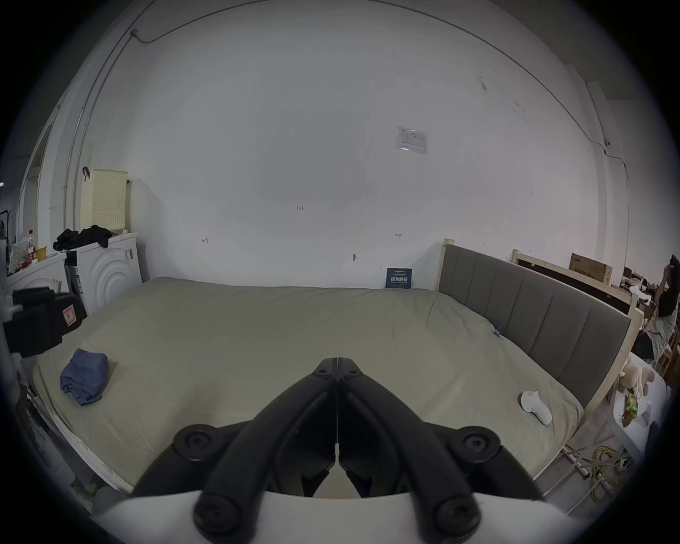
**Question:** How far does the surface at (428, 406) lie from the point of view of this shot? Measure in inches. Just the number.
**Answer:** 15.6

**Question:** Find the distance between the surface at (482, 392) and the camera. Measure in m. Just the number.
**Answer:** 0.404

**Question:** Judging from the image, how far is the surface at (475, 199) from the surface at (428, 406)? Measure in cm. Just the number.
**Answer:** 141.2

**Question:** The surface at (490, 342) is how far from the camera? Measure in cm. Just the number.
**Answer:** 59.6

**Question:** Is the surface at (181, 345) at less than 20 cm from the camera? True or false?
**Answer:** False

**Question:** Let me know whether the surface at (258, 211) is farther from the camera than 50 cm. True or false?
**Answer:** True

